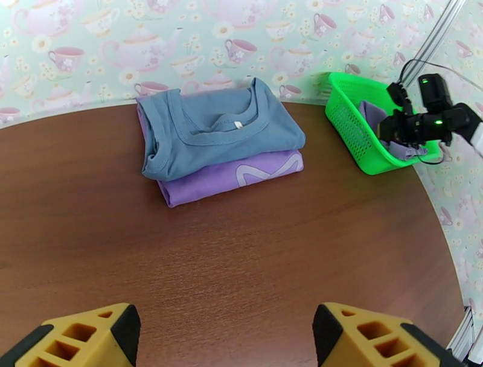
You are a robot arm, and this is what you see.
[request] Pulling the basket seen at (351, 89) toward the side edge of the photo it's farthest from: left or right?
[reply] Left
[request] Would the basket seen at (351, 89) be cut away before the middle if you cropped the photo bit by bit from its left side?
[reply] No
